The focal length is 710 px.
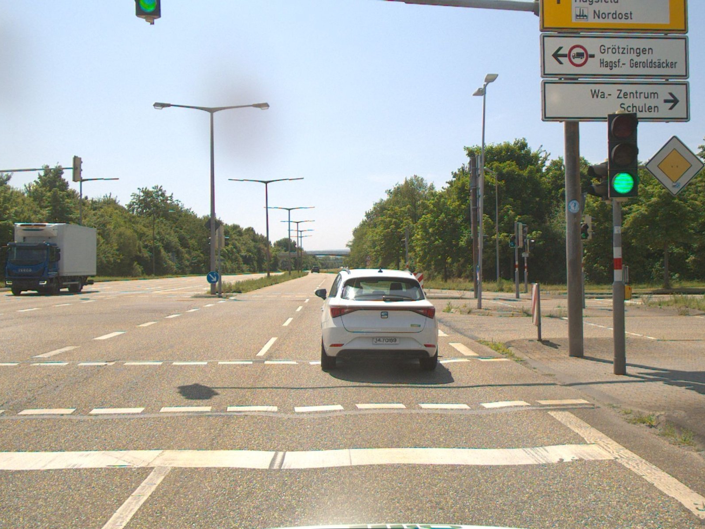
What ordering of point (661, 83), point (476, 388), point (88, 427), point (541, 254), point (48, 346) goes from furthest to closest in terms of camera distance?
point (541, 254) > point (48, 346) > point (661, 83) > point (476, 388) > point (88, 427)

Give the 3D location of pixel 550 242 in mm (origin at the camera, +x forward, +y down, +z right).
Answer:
(56886, -1714, 15947)

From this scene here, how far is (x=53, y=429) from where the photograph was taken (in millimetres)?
6718

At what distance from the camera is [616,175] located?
9.72m

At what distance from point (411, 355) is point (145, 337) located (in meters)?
7.62

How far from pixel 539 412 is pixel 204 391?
13.0ft

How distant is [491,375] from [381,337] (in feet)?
5.38

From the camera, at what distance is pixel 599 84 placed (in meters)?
11.8

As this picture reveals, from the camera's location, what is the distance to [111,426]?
679 centimetres

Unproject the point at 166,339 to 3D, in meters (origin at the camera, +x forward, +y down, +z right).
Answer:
(14.80, 1.47, -3.84)

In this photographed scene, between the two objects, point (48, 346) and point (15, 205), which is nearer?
point (48, 346)

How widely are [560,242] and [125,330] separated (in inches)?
1795

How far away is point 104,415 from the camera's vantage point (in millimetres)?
7236

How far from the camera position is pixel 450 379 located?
9717mm

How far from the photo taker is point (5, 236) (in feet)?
188

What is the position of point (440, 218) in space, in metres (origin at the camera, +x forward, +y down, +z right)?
(58.51, -3.60, 7.24)

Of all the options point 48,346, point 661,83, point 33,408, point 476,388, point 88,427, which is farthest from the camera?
point 48,346

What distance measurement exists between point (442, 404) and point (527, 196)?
50.0m

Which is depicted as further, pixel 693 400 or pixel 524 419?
pixel 693 400

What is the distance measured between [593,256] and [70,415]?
49299mm

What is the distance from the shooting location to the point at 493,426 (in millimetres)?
6775

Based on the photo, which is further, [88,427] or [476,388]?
[476,388]

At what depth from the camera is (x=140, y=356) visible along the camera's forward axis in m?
11.9
